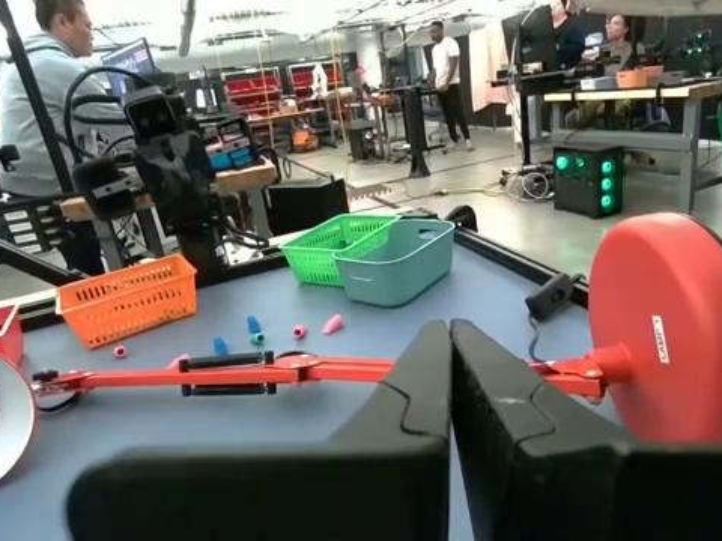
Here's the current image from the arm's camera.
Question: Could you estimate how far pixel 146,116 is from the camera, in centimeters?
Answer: 54.9 cm.

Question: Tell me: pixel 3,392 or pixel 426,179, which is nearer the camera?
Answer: Pixel 3,392.

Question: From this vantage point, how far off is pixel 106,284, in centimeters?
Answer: 66.7 cm.

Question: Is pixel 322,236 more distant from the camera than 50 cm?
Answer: Yep.

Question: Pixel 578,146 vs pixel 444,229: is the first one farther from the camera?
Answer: Yep.

